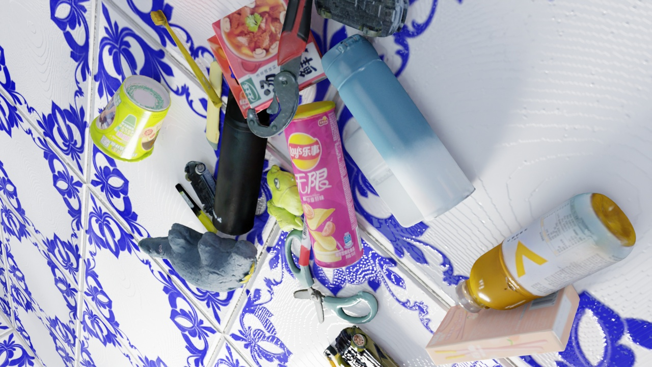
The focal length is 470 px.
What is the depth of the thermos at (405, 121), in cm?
51.8
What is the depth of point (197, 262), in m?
0.770
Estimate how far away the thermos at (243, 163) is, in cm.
70.4
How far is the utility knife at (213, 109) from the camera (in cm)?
71.0
